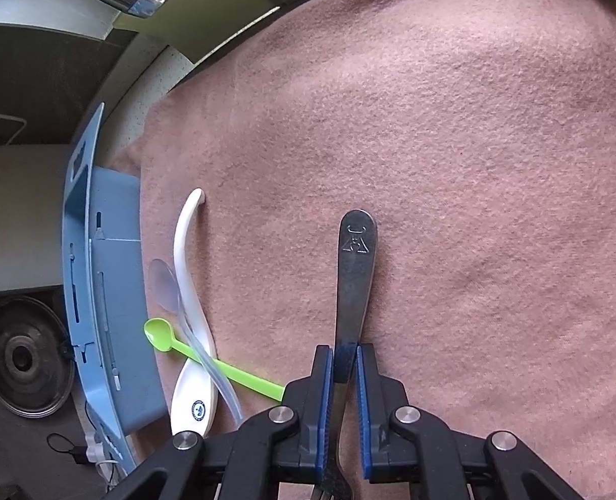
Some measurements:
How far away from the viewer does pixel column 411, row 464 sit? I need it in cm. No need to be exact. About 6 centimeters.
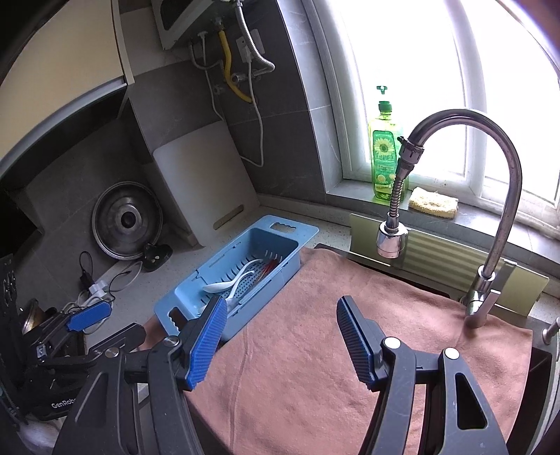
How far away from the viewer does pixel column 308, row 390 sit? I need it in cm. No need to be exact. About 26 centimeters.
